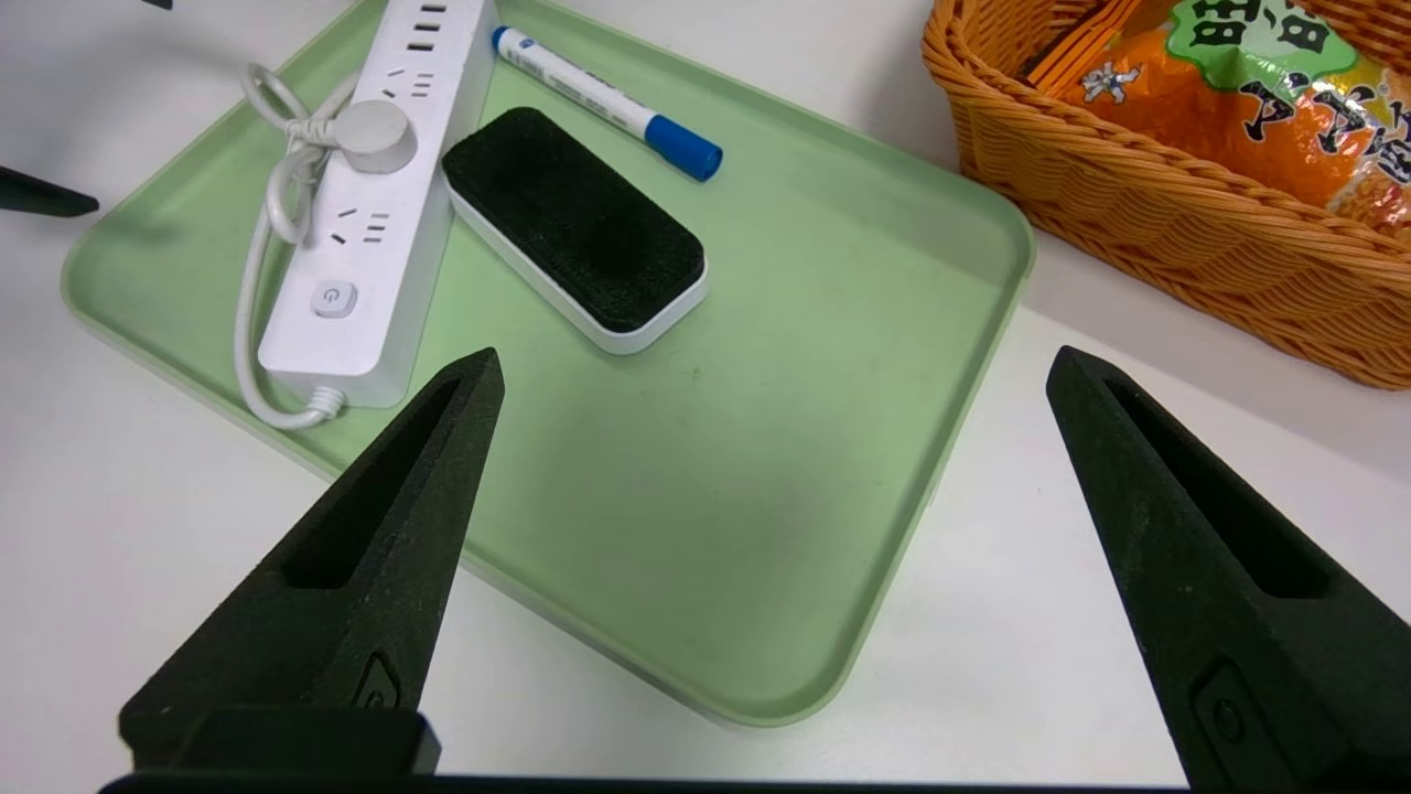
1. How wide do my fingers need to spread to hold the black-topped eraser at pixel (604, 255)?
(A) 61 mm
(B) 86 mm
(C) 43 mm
A
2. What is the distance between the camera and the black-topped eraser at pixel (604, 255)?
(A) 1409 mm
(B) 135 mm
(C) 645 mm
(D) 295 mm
D
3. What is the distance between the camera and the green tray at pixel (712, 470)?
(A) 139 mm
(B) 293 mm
B
